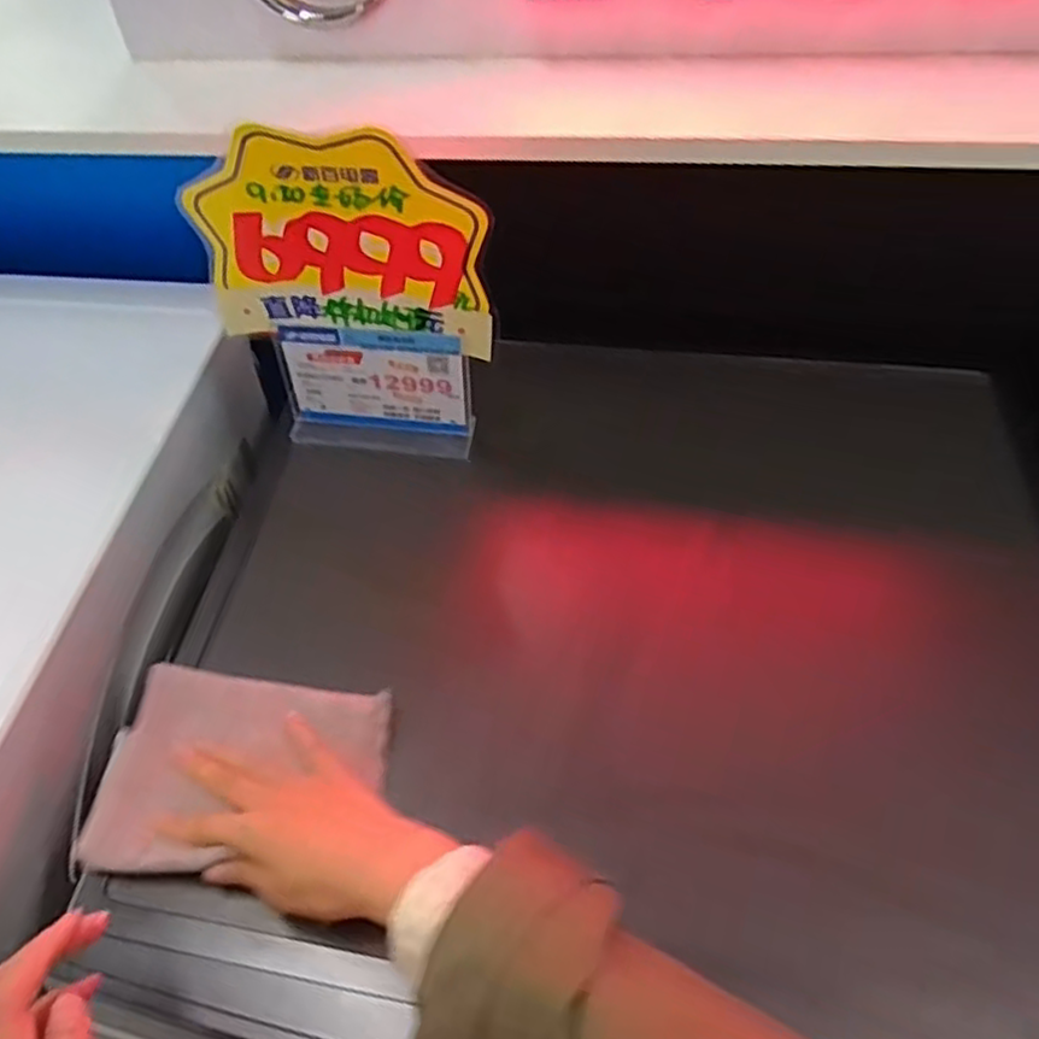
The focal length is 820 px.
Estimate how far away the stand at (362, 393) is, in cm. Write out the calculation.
Edges: (288, 384), (470, 397)
Real size: about 14.4 cm
Size in the image = sqrt((470 - 288)^2 + (397 - 384)^2) = 182 px
Depth = focal length * real size / size in the image = 820 * 14.4 / 182 = 64.9 cm
